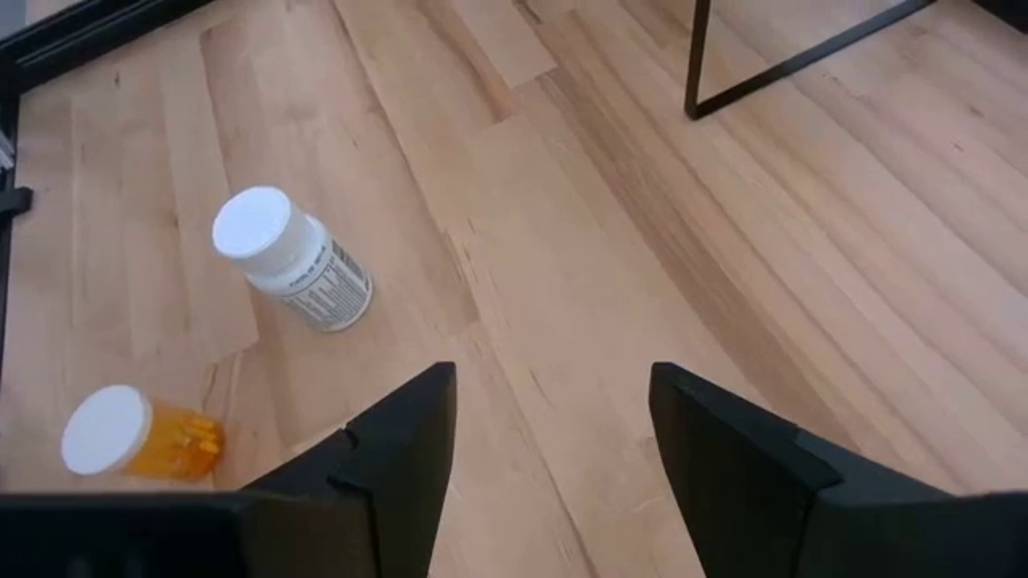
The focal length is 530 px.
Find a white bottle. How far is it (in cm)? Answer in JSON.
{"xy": [277, 241], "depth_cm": 25.9}
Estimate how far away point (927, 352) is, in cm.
26.2
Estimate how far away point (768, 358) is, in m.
0.277
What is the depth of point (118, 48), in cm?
53.5
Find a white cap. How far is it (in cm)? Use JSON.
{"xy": [113, 418], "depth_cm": 26.3}
